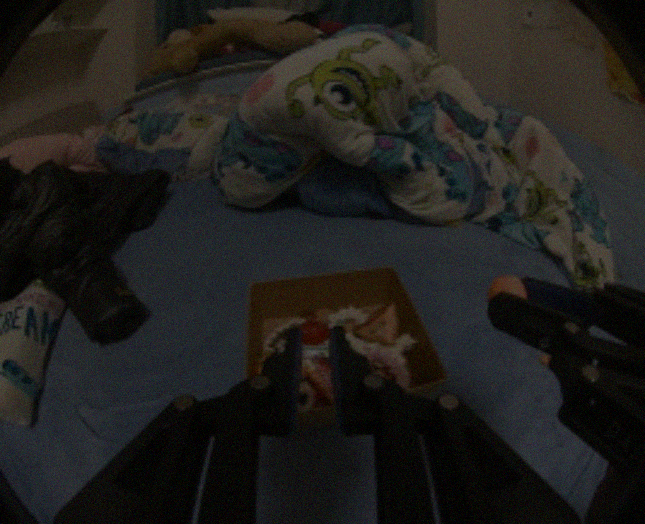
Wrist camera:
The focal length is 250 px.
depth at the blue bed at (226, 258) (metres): 0.490
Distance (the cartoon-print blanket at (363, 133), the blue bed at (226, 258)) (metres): 0.376
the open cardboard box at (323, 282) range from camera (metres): 0.333
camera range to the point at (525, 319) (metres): 0.078
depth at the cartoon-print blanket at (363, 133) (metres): 0.431
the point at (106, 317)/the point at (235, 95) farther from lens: point at (235, 95)
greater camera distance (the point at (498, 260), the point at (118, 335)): point at (498, 260)
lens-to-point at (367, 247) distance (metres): 0.505
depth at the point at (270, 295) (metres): 0.337
